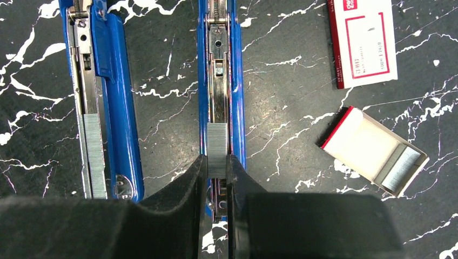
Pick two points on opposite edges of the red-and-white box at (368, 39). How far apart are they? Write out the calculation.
Real size ≈ 4.1 cm
Endpoints: (333, 44), (394, 37)
Size in pixels = √((394 - 333)² + (44 - 37)²) = 61 px
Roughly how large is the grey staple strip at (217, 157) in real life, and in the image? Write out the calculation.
Real size ≈ 3.5 cm
Endpoints: (217, 123), (217, 177)
Size in pixels = 177 - 123 = 54 px
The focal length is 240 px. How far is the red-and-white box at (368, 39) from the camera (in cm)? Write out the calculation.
Depth = focal length × real size / size in pixels = 240 × 4.1 / 61 = 16.1 cm
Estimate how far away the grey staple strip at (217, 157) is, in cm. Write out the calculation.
Depth = focal length × real size / size in pixels = 240 × 3.5 / 54 = 15.6 cm
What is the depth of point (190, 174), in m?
0.107
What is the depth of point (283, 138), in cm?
18.5
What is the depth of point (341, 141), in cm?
17.4
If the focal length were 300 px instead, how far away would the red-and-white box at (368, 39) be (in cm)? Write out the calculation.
Depth = focal length × real size / size in pixels = 300 × 4.1 / 61 = 20.2 cm
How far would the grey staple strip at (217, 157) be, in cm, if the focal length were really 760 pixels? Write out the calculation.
Depth = focal length × real size / size in pixels = 760 × 3.5 / 54 = 49.3 cm
